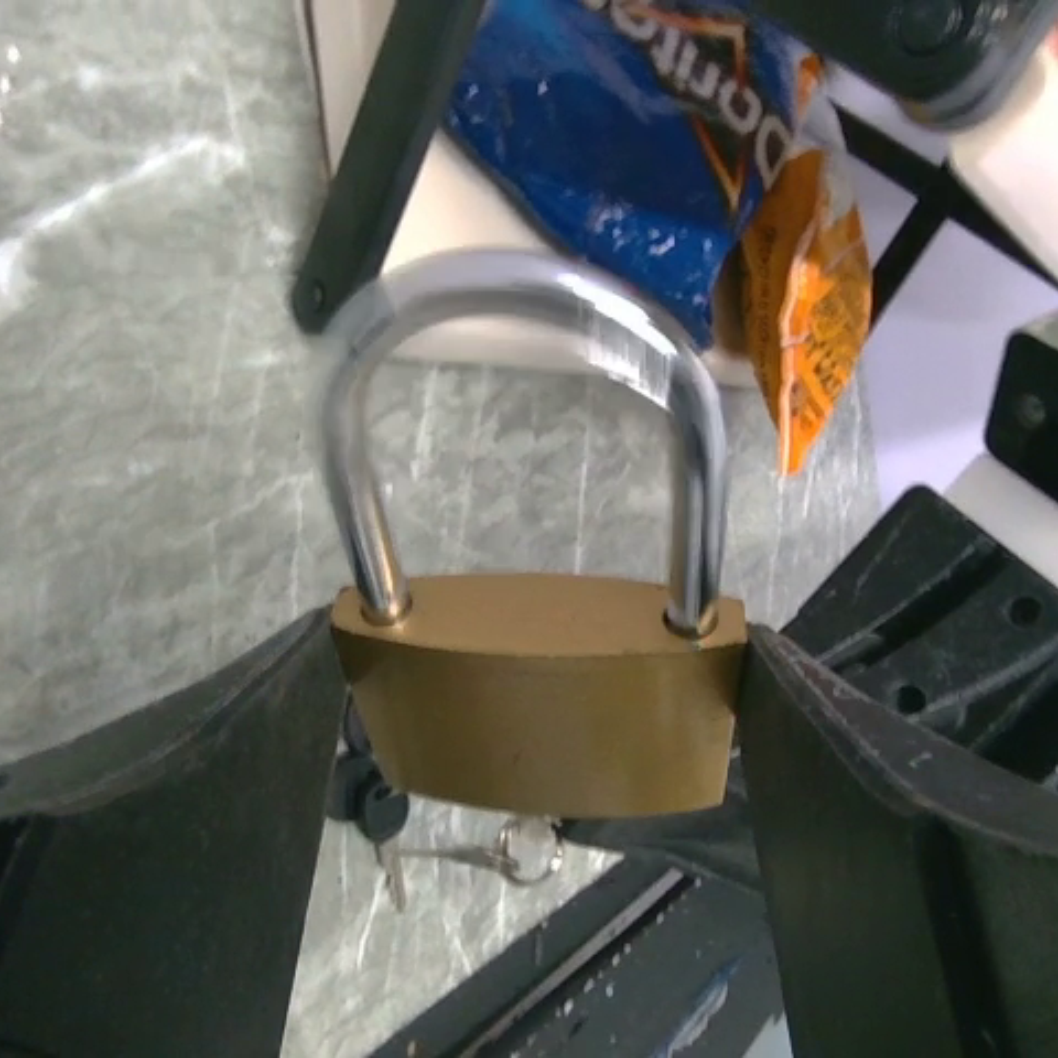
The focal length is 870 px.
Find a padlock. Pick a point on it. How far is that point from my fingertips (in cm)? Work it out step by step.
Where the fingertips would meet: pixel (549, 637), depth ≈ 14.9 cm
Padlock: pixel (514, 693), depth ≈ 12.9 cm
Ahead = object depth − fingertip depth = 12.9 − 14.9 = -2.0 cm
Right of the fingertips ≈ -0.4 cm
Down from the fingertips ≈ 0.6 cm
Total distance = √(ahead² + right² + down²) = √((-2.0)² + (-0.4)² + 0.6²) = 2.1 cm
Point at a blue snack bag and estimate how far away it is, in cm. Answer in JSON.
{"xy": [633, 122], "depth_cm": 35.9}
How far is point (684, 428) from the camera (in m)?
0.11
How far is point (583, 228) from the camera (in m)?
0.36
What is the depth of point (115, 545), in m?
0.24
